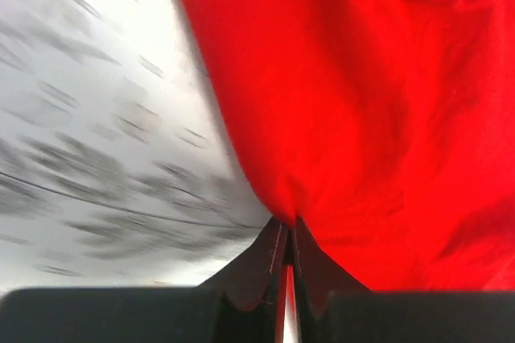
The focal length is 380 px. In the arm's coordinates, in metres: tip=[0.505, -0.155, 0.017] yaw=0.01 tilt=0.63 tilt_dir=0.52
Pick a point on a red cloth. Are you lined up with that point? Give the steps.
Red cloth: at (409, 89)
Spot straight below the gripper: (283, 219)
Offset right in the picture ≈ 0.050 m
Offset up in the picture ≈ 0.047 m
Picture right, in the arm's axes = (cos(yaw), sin(yaw)) = (cos(0.01), sin(0.01)) = (1.000, 0.010)
Picture up, in the arm's axes = (-sin(yaw), cos(yaw)) = (-0.010, 1.000)
Move = offset right * picture right + offset up * picture up = 0.050 * (1.000, 0.010) + 0.047 * (-0.010, 1.000) = (0.050, 0.048) m
Target = tip + move = (0.505, -0.155) + (0.050, 0.048) = (0.555, -0.107) m
Distance to move = sqrt(0.050^2 + 0.048^2) = 0.069 m
Lined up (within 0.02 m)? 0.069 >= 0.02, so no
